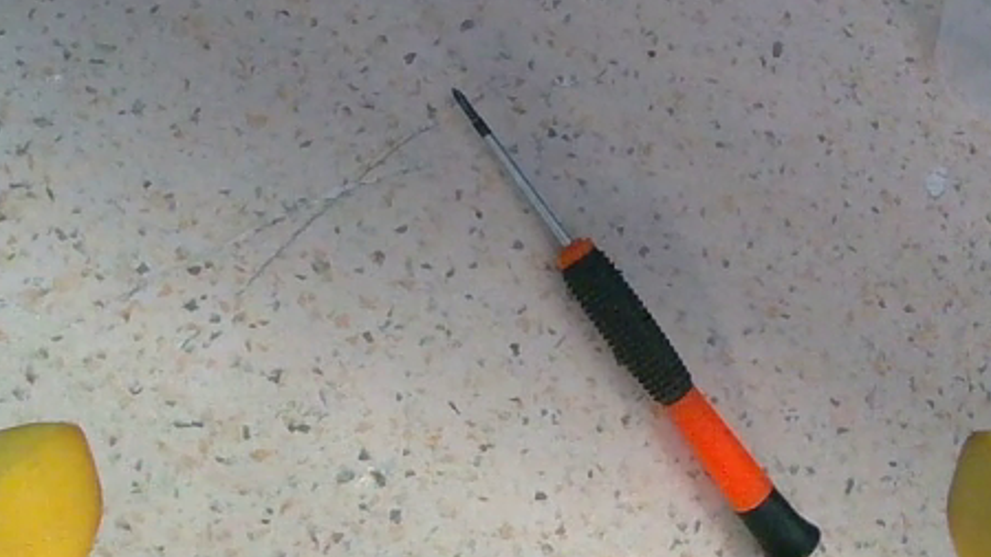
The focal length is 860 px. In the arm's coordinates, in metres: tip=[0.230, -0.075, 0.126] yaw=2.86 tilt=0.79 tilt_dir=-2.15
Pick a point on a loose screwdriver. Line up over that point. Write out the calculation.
Loose screwdriver: pixel (652, 351)
Going straight down, the gripper lands at: (379, 436)
Offset right in the image ≈ 0.065 m
Offset up in the image ≈ 0.021 m
Image right, in the arm's axes = (cos(yaw), sin(yaw)) = (cos(2.86), sin(2.86)) = (-0.961, 0.278)
Image up, in the arm's axes = (-sin(yaw), cos(yaw)) = (-0.278, -0.961)
Move = offset right × image right + offset up × image up = 0.065 × (-0.961, 0.278) + 0.021 × (-0.278, -0.961) = (-0.068, -0.002) m
New position = tip + move = (0.230, -0.075) + (-0.068, -0.002) = (0.162, -0.077) m
Length of the move = √((-0.068)² + (-0.002)²) = 0.068 m
Already lined up (within 0.02 m)? 0.068 ≥ 0.02, so no
